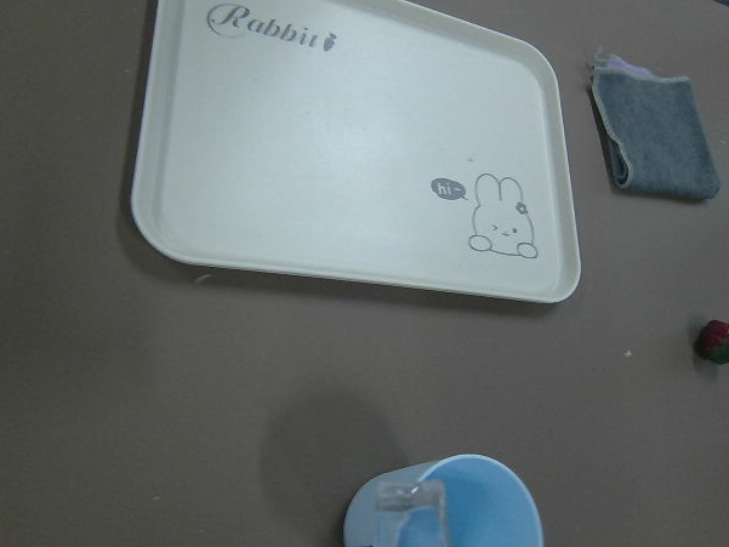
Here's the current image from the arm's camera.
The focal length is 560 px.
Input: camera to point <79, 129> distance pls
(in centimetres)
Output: about 31.0 centimetres
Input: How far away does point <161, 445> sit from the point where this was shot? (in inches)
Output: about 11.1 inches
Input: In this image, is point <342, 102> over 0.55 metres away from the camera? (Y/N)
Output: N
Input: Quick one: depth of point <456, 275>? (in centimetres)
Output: about 38.0 centimetres
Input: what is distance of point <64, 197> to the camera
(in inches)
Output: about 11.7 inches
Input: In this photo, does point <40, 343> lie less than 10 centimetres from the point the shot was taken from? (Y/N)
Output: N
